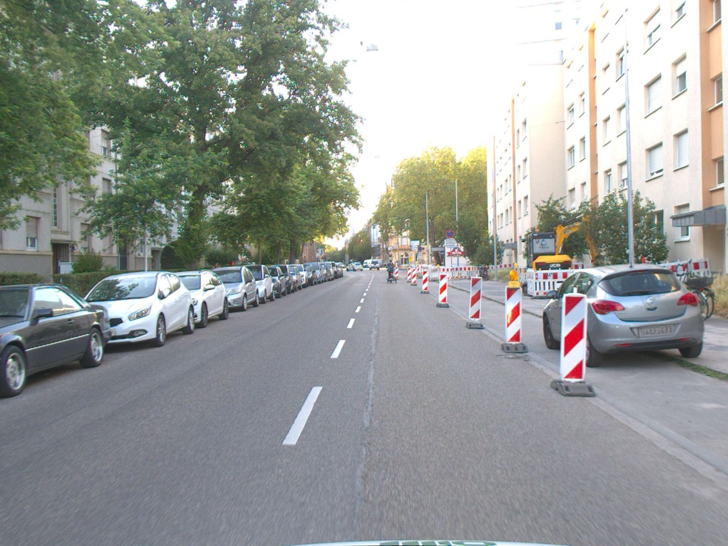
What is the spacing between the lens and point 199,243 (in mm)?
38686

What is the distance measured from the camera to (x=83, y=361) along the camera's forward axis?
11976mm

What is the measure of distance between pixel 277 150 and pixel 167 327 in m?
23.4

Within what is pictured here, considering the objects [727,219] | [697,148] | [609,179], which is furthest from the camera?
[609,179]

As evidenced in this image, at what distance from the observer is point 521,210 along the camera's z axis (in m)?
60.3

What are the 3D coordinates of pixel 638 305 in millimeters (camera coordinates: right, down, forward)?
(4063, 456, 10716)

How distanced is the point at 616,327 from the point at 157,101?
99.2 feet

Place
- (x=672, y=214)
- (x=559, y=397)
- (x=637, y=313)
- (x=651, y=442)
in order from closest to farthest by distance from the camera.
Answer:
(x=651, y=442) < (x=559, y=397) < (x=637, y=313) < (x=672, y=214)

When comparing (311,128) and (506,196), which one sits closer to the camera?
(311,128)

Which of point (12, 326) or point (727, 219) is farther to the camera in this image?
point (727, 219)

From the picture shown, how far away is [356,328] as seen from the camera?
1793cm

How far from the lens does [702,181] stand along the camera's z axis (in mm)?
26308

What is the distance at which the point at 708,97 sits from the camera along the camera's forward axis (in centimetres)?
2613

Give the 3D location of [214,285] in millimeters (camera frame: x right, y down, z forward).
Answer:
(-4053, 315, 20109)

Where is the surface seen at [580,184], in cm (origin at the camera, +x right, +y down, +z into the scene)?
(1416, -555, 4749)

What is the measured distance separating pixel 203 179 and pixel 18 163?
20.6 m

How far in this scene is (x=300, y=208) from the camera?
67547 mm

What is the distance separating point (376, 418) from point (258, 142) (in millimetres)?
31206

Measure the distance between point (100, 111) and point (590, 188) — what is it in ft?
91.9

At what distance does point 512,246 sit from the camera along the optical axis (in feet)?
205

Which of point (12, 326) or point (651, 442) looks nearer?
point (651, 442)

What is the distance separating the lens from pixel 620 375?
33.2 feet

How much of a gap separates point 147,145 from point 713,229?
24313 mm
